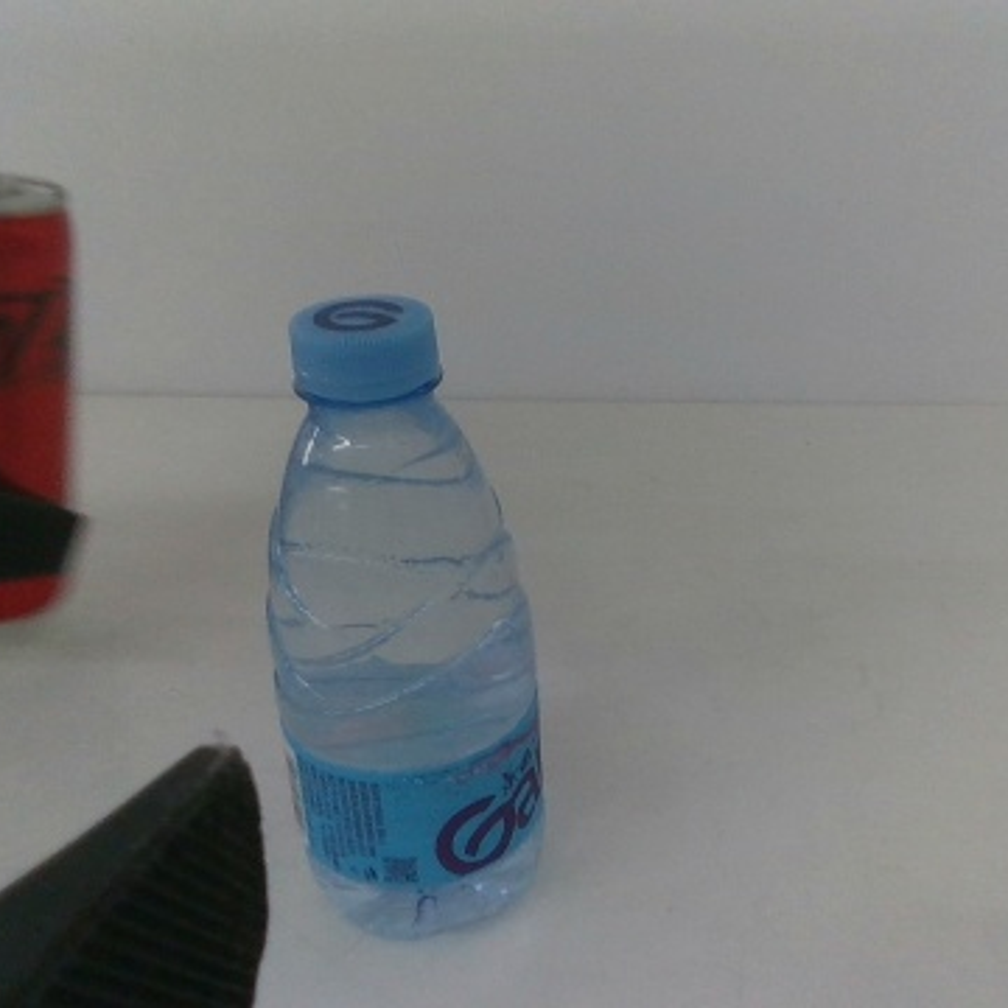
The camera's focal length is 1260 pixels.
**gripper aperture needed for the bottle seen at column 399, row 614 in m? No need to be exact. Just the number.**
0.06

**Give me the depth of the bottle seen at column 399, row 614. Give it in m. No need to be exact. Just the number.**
0.28

